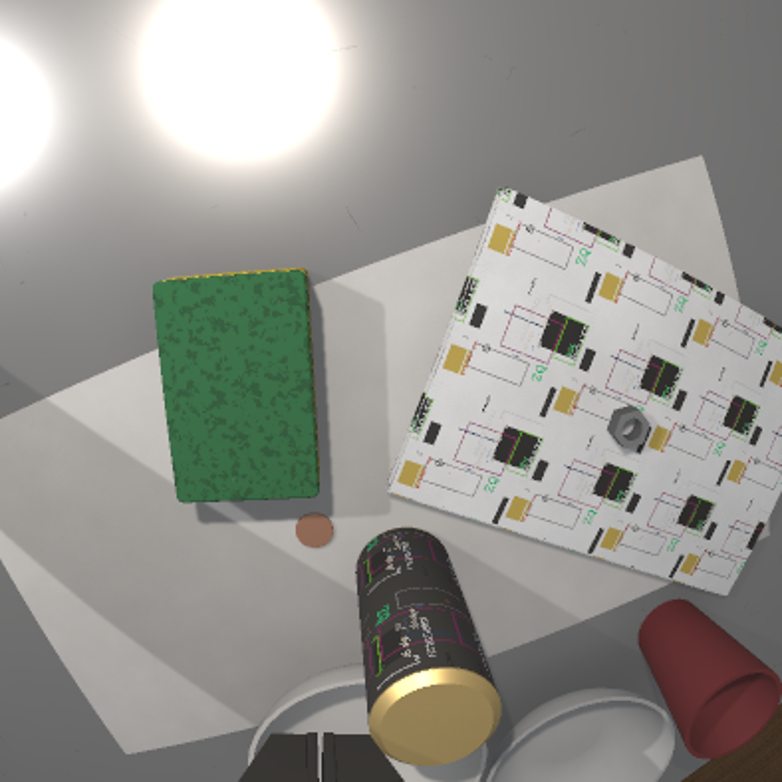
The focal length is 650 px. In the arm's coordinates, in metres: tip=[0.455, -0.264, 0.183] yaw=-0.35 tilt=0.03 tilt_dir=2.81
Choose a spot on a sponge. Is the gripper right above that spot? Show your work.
Sponge: pixel (239, 384)
Where the gripper would land: (322, 408)
Error right in the image ≈ -0.039 m
Error up in the image ≈ 0.019 m
Image right, in the arm's axes = (cos(yaw), sin(yaw)) = (cos(-0.35), sin(-0.35)) = (0.939, -0.343)
Image up, in the arm's axes = (-sin(yaw), cos(yaw)) = (0.343, 0.939)
Move = error right × image right + error up × image up = -0.039 × (0.939, -0.343) + 0.019 × (0.343, 0.939) = (-0.030, 0.031) m
Goal = tip + move = (0.455, -0.264) + (-0.030, 0.031) = (0.425, -0.233) m
Distance to move = √((-0.030)² + 0.031²) = 0.043 m
Lined up (within 0.02 m)? 0.043 ≥ 0.02, so no
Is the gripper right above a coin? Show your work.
Coin: pixel (314, 530)
Where the gripper would land: (322, 408)
Error right in the image ≈ -0.002 m
Error up in the image ≈ -0.069 m
Image right, in the arm's axes = (cos(yaw), sin(yaw)) = (cos(-0.35), sin(-0.35)) = (0.939, -0.343)
Image up, in the arm's axes = (-sin(yaw), cos(yaw)) = (0.343, 0.939)
Move = error right × image right + error up × image up = -0.002 × (0.939, -0.343) + (-0.069) × (0.343, 0.939) = (-0.026, -0.064) m
Goal = tip + move = (0.455, -0.264) + (-0.026, -0.064) = (0.429, -0.328) m
Distance to move = √((-0.026)² + (-0.064)²) = 0.069 m
Lined up (within 0.02 m)? 0.069 ≥ 0.02, so no
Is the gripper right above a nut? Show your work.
Nut: pixel (638, 427)
Where the gripper would land: (322, 408)
Error right in the image ≈ 0.168 m
Error up in the image ≈ 0.001 m
Image right, in the arm's axes = (cos(yaw), sin(yaw)) = (cos(-0.35), sin(-0.35)) = (0.939, -0.343)
Image up, in the arm's axes = (-sin(yaw), cos(yaw)) = (0.343, 0.939)
Move = error right × image right + error up × image up = 0.168 × (0.939, -0.343) + 0.001 × (0.343, 0.939) = (0.158, -0.057) m
Goal = tip + move = (0.455, -0.264) + (0.158, -0.057) = (0.613, -0.321) m
Distance to move = √(0.158² + (-0.057)²) = 0.168 m
Lined up (within 0.02 m)? 0.168 ≥ 0.02, so no
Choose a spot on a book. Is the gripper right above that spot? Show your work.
Book: pixel (586, 356)
Where the gripper would land: (322, 408)
Error right in the image ≈ 0.134 m
Error up in the image ≈ 0.036 m
Image right, in the arm's axes = (cos(yaw), sin(yaw)) = (cos(-0.35), sin(-0.35)) = (0.939, -0.343)
Image up, in the arm's axes = (-sin(yaw), cos(yaw)) = (0.343, 0.939)
Move = error right × image right + error up × image up = 0.134 × (0.939, -0.343) + 0.036 × (0.343, 0.939) = (0.138, -0.012) m
Goal = tip + move = (0.455, -0.264) + (0.138, -0.012) = (0.593, -0.276) m
Distance to move = √(0.138² + (-0.012)²) = 0.139 m
Lined up (within 0.02 m)? 0.139 ≥ 0.02, so no
